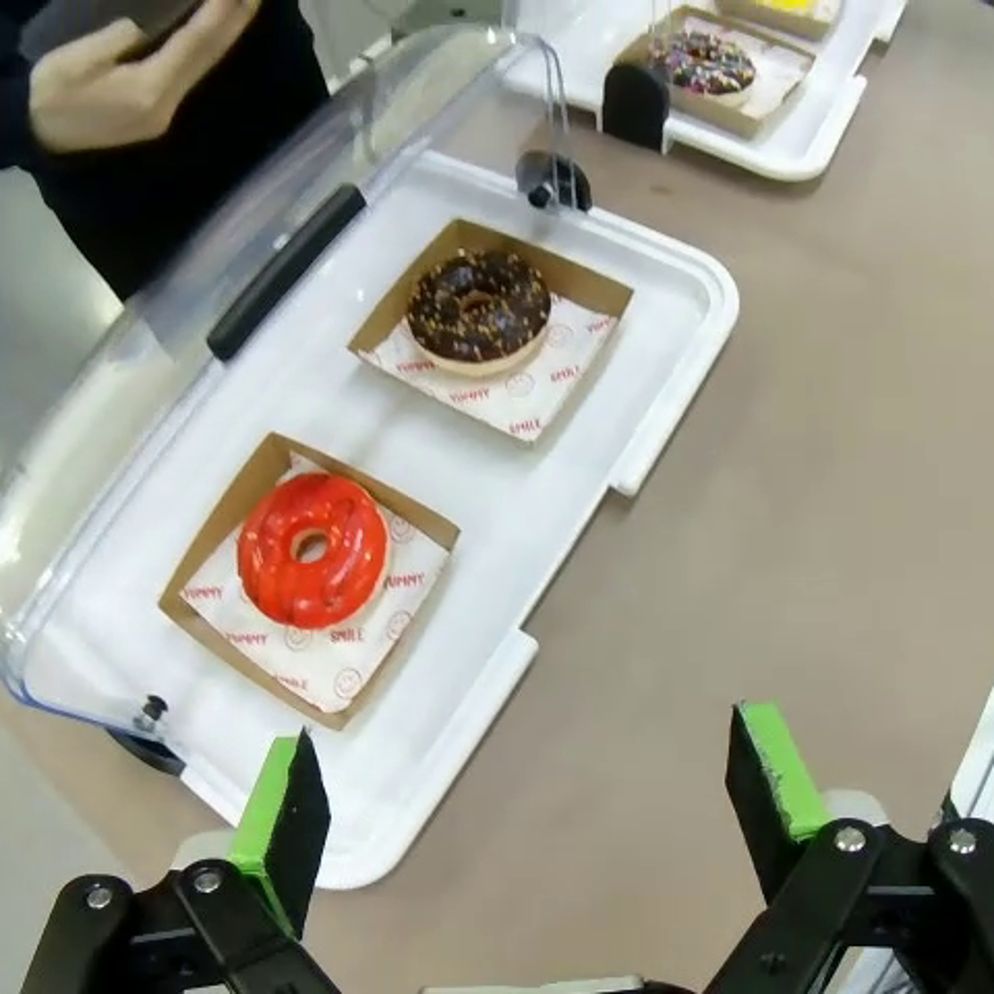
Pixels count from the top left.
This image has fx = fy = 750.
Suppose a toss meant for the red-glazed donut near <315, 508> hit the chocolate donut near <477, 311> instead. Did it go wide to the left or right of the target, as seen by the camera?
right
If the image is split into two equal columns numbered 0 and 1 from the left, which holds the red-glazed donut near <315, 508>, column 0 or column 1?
column 0
